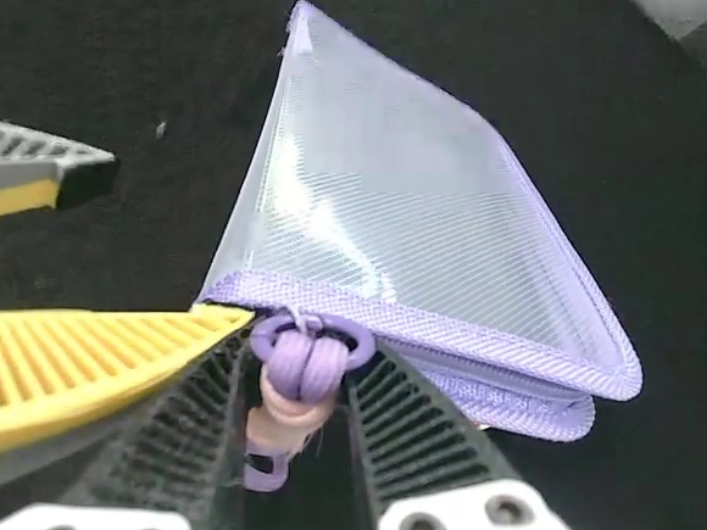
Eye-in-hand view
Give the depth of the point at (66, 27) relative to the camera. Use mm. Return JSON.
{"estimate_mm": 279}
What is the Euclidean distance between the point at (34, 180) and the point at (352, 32) (mm)? Return JSON.
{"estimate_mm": 216}
How far away from the viewer does the point at (34, 180) sit (mm)? Return JSON.
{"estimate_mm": 170}
At what distance from the camera does the point at (691, 20) appear (mm)? Return JSON.
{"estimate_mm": 386}
Distance from the point at (691, 20) to the point at (56, 79) (mm)? Return JSON.
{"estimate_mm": 407}
I want to know how far the point at (56, 79) is from the camera. Use mm. Return JSON.
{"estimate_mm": 267}
How far is the point at (87, 280) from where the picture was taken (mm)? Return JSON.
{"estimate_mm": 240}
Between the point at (87, 280) and the point at (66, 27), what's the distance (mm)? Return JSON.
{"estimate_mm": 136}
